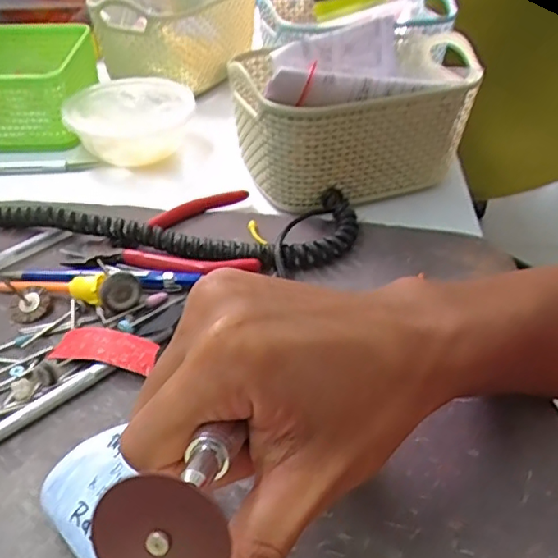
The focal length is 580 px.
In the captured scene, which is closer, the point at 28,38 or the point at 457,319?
the point at 457,319

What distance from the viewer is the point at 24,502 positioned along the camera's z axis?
0.805 ft

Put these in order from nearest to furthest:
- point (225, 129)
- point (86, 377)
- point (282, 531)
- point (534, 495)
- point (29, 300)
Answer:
point (282, 531)
point (534, 495)
point (86, 377)
point (29, 300)
point (225, 129)

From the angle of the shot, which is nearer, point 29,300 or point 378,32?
point 29,300

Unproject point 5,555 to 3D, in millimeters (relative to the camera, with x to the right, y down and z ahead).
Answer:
(-111, 112, 228)

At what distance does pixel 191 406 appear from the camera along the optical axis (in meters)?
0.17

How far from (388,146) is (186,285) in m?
0.17

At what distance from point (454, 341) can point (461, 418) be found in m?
0.08

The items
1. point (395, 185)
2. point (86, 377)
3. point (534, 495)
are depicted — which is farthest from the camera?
point (395, 185)

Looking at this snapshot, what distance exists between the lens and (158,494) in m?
0.12

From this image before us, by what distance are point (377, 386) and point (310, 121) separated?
0.22 m

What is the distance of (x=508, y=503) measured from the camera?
0.25 meters

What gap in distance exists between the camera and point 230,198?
1.389ft

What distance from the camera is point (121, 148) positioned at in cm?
45.5

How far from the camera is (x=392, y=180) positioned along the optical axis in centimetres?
42.7

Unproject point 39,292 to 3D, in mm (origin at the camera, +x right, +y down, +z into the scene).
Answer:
(-142, 8, 339)

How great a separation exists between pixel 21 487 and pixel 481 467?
20.7 cm

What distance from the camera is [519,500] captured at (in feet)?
0.82

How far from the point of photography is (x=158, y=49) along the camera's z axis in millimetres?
524

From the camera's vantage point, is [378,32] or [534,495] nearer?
[534,495]

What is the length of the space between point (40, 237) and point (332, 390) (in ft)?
0.92

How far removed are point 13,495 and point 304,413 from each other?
156 millimetres

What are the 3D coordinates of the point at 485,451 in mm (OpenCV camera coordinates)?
(96, 81, 269)
